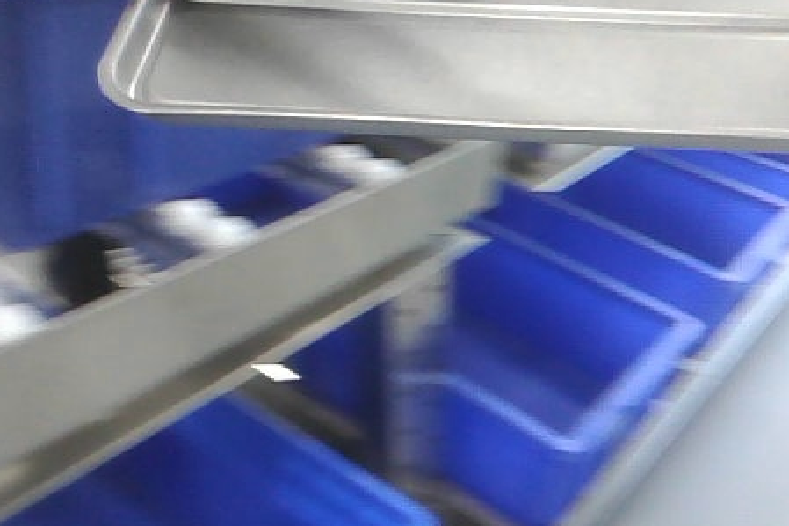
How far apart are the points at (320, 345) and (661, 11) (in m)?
0.41
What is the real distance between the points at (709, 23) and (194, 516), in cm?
84.8
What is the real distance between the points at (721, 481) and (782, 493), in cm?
10.0
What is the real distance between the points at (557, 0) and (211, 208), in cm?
40.0
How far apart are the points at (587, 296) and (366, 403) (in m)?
0.37
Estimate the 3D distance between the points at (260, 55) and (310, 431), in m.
0.68
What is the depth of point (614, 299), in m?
1.28
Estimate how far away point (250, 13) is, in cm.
25.4
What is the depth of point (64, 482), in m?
0.46
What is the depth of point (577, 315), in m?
1.34
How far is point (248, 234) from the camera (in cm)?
58.0
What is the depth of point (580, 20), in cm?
25.0
